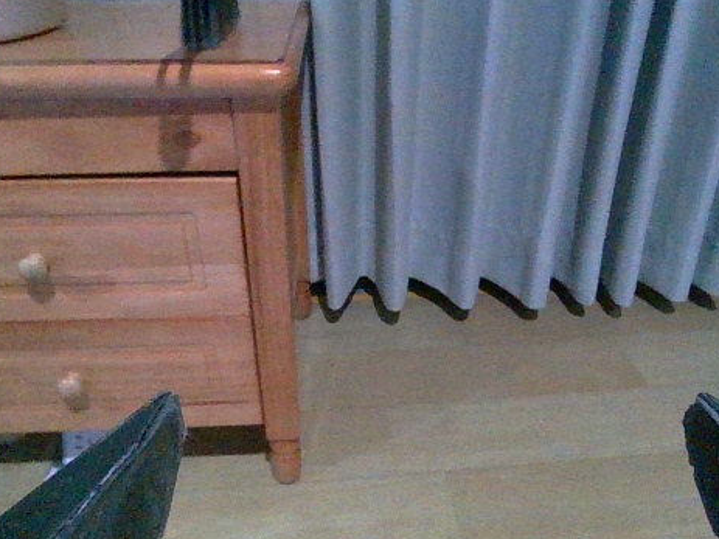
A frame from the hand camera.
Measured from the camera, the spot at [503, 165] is 93 cm away.
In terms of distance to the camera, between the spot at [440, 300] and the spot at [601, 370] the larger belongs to the spot at [440, 300].
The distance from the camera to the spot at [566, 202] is 96 cm.
